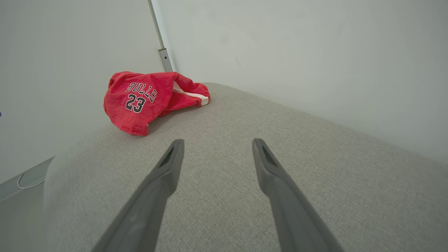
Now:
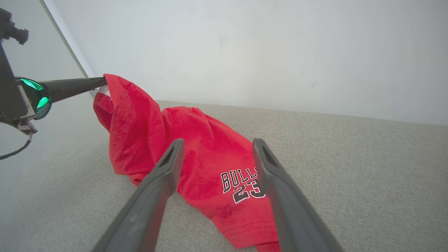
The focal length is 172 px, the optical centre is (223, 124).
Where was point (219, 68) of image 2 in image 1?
[321, 65]
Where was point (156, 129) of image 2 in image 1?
hidden
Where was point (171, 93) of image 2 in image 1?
[243, 80]
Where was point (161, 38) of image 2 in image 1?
[253, 14]
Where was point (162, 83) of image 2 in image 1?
[237, 67]
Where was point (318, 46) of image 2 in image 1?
out of view
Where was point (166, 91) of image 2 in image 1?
[239, 77]
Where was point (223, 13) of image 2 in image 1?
out of view
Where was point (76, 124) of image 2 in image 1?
hidden
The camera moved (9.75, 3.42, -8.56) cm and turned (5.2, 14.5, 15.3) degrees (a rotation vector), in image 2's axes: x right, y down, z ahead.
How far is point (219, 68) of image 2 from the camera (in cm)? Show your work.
In image 1: (321, 65)
Lens distortion: small
With the camera's turn undone = (321, 65) rotated by (-5.2, -14.5, -15.3) degrees = (254, 71)
Parallax in x = 254 - 219 = 35 px
Pixels from centre = 254 - 223 = 31 px
Depth = (focal length × move right - pixels from centre × move ahead) / parallax = (172 × 9.75 - 31 × (-8.56)) / 35 = (1677 - (-265.36)) / 35 = 1942.36 / 35 = 55.5 cm
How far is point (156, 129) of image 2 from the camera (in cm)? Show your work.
In image 1: hidden, so can't triangulate
Depth ≈ 24.4 cm
